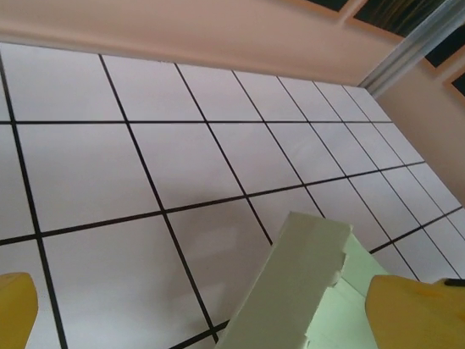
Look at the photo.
Question: Does the extended centerline of the gripper come within 50 mm of the pale green paper box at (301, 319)?
Answer: No

Question: From the fingertips, how far forward (along the gripper axis) is the pale green paper box, in mm? A rough figure will do. Use a full sentence.
Answer: In the gripper's forward direction, the gap from the tips to the pale green paper box measures 44 mm.

